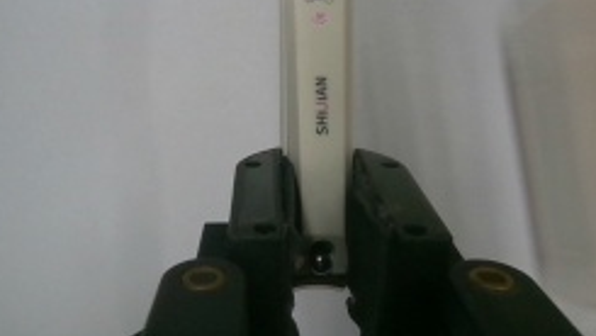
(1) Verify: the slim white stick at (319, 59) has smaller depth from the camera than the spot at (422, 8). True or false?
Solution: true
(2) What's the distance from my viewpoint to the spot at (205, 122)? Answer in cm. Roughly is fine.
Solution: 21 centimeters
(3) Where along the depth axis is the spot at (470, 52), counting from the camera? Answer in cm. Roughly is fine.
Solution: 24 centimeters
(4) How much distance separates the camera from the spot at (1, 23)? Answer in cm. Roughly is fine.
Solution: 21 centimeters
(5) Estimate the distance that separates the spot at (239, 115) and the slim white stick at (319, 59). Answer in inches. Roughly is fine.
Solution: 5 inches
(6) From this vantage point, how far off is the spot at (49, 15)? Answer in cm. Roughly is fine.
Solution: 21 centimeters
